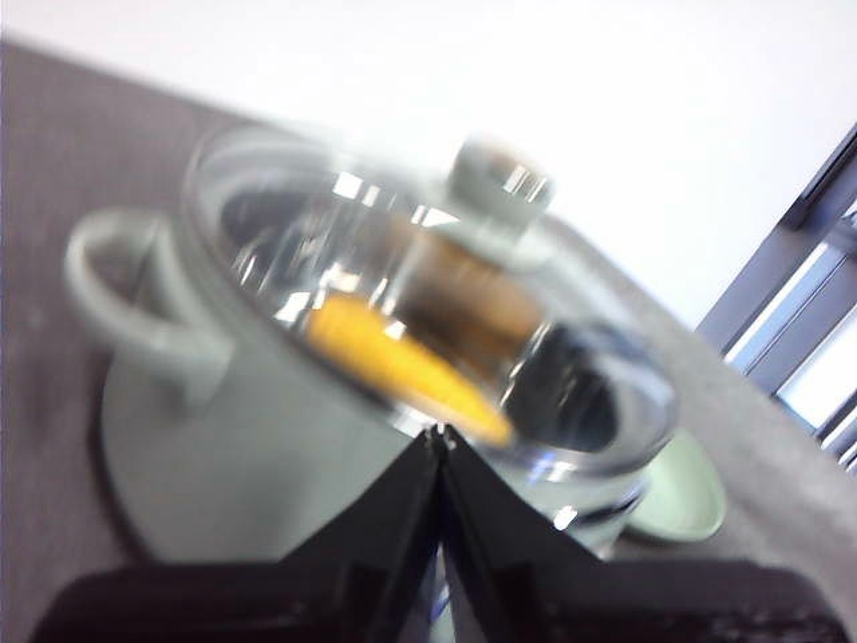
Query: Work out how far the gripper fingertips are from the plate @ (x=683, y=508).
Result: about 411 mm
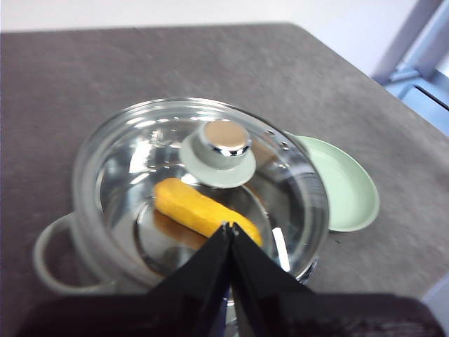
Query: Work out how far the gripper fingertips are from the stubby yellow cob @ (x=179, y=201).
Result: about 218 mm
